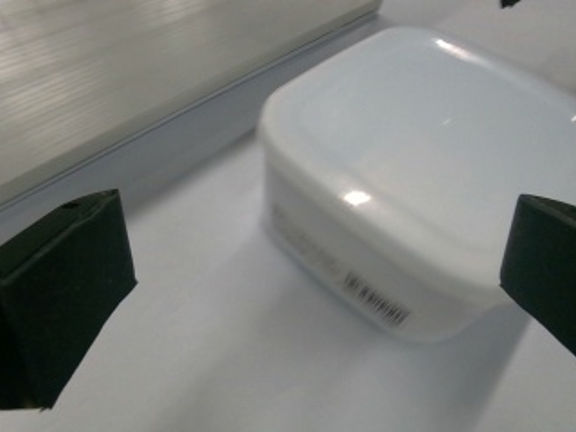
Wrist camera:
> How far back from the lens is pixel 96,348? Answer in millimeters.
About 150 mm
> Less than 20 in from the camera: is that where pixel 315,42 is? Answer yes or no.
Yes
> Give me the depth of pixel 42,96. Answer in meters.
About 0.208 m
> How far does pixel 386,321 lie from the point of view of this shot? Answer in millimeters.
About 161 mm
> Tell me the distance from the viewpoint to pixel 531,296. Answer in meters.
About 0.081 m
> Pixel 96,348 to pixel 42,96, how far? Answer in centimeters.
About 14.2 cm
